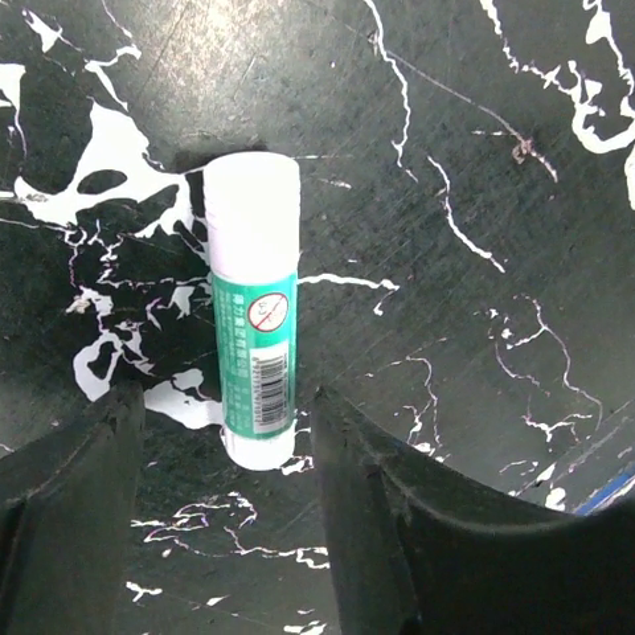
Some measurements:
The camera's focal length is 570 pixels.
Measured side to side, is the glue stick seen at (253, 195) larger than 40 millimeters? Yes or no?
No
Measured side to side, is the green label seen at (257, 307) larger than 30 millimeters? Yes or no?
No
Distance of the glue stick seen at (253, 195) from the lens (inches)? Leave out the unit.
4
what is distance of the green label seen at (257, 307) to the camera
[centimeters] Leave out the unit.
13
